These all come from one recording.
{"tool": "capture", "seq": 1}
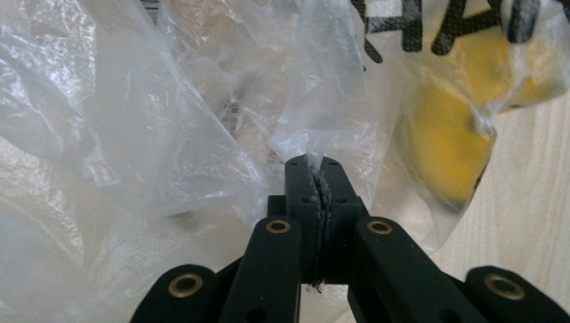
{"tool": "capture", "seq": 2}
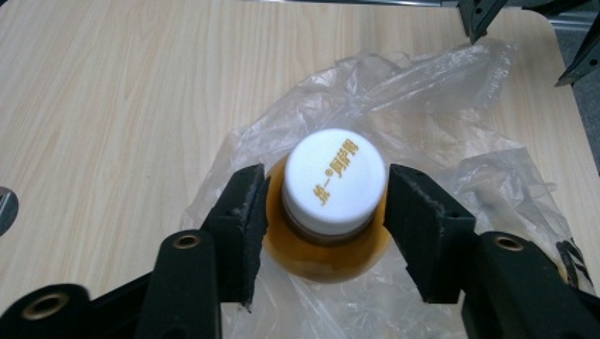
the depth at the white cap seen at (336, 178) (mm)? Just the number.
77

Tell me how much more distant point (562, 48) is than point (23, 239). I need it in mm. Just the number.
816

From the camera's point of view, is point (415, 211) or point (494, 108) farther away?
point (494, 108)

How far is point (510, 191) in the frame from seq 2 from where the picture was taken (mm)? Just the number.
194

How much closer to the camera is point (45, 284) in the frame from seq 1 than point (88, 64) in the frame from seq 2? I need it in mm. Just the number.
171

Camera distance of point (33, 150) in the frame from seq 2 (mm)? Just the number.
277

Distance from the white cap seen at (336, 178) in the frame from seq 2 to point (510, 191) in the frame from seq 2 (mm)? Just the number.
171

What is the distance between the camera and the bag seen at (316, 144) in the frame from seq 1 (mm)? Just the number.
128

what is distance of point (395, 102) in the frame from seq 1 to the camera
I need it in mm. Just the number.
138

